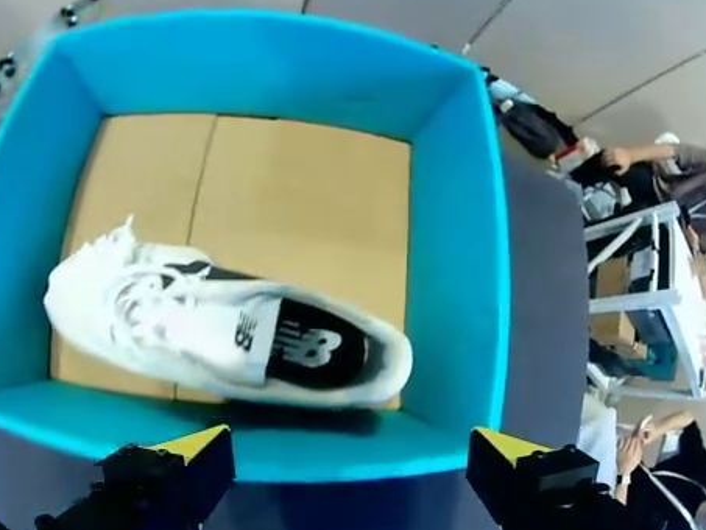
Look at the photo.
The scene depth at the point at (145, 354) is 16 centimetres.
Checking the point at (240, 426) against the point at (381, 222), the one with less depth is the point at (240, 426).
The depth of the point at (312, 406) is 18 centimetres.
